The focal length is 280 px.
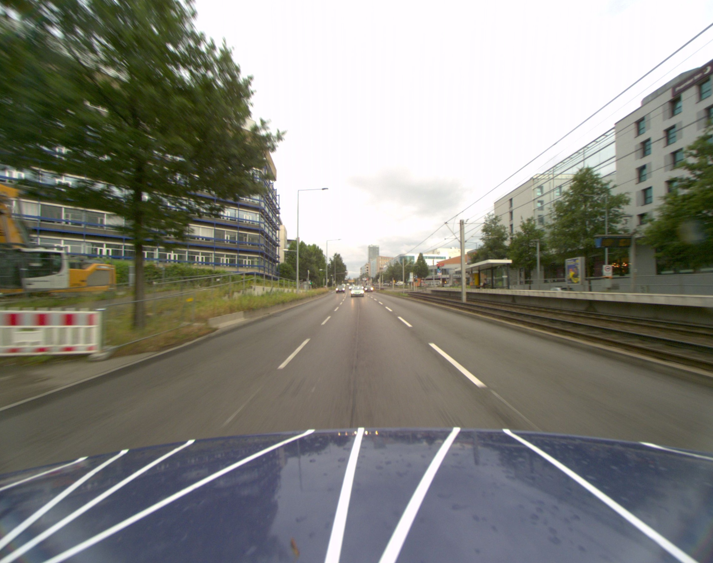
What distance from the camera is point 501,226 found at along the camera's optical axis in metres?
54.2

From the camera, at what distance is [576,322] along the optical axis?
39.3ft

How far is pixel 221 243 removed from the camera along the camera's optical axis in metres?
45.6

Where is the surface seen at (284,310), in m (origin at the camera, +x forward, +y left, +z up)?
(17.90, 4.55, -1.87)

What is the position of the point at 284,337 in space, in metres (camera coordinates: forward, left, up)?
(9.42, 2.37, -1.86)

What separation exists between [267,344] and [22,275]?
32.7 feet

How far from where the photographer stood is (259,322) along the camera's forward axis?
43.3 feet

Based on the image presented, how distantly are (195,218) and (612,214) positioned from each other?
138 feet

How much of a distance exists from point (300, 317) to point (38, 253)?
11303 mm

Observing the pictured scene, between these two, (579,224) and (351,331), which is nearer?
(351,331)

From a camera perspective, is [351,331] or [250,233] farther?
[250,233]

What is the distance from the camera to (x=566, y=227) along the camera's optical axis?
33859mm

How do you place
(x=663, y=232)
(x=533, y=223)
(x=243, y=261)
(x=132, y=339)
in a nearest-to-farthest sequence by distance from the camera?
(x=132, y=339) → (x=663, y=232) → (x=533, y=223) → (x=243, y=261)

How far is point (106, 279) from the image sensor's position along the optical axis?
15.4 metres

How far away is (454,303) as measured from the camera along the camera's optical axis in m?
24.6

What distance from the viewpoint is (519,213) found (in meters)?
58.5

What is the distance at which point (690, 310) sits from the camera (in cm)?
1081

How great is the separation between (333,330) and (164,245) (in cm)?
587

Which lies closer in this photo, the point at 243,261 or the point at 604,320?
the point at 604,320

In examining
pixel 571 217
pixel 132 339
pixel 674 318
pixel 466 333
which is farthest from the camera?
pixel 571 217

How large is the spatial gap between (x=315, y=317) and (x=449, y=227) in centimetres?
1636

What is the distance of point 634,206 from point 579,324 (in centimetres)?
3510

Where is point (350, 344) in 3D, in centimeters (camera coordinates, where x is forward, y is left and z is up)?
(791, 16, -177)
